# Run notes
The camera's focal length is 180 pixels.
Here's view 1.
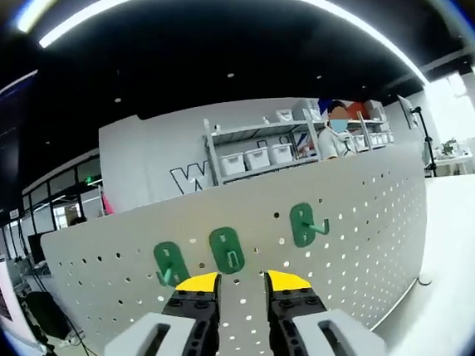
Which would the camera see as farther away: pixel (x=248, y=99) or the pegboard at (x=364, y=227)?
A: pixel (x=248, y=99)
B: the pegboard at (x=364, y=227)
A
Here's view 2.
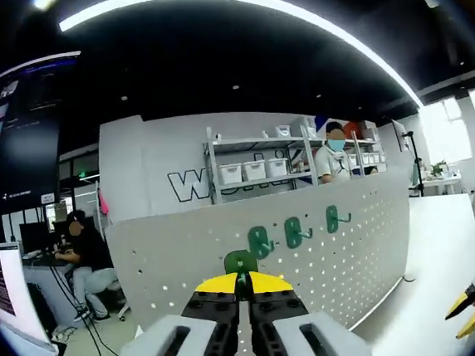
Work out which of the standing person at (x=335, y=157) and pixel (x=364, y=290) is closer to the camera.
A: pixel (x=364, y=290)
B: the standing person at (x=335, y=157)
A
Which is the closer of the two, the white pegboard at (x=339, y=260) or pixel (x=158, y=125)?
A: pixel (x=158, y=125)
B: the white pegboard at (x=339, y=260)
B
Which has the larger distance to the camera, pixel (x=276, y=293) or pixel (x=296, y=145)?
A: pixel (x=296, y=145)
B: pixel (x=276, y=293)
A
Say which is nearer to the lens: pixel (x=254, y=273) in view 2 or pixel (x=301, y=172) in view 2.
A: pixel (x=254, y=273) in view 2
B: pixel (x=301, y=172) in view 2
A
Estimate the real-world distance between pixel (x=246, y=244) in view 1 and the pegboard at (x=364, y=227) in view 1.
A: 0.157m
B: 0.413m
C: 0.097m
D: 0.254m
A
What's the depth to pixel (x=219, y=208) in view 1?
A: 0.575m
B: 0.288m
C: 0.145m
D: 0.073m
C
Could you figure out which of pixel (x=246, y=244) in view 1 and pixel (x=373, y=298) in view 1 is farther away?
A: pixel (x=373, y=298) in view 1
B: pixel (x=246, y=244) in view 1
A
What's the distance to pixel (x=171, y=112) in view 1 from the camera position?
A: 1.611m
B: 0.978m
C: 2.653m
C
